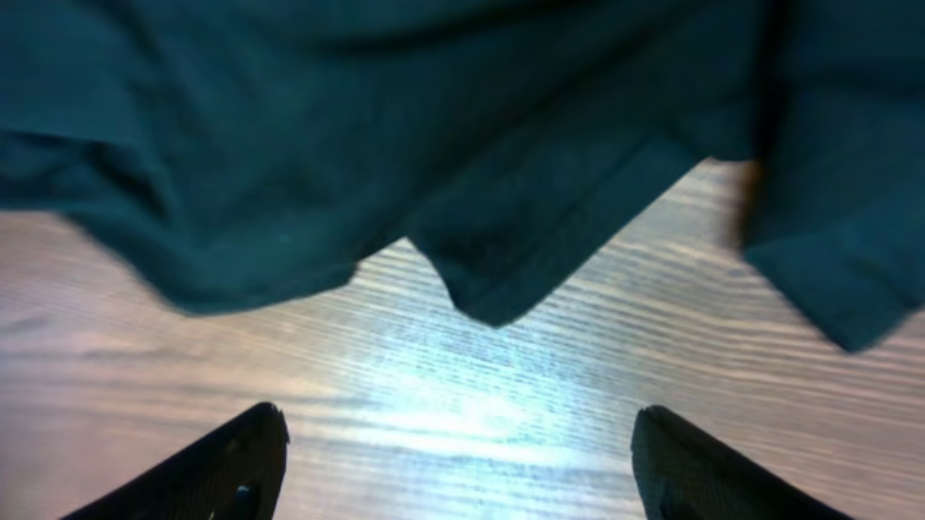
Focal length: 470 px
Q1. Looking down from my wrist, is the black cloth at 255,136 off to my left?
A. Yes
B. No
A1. A

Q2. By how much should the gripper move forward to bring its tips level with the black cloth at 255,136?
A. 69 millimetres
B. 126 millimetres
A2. B

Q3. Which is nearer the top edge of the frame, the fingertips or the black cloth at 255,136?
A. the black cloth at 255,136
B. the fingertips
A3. A

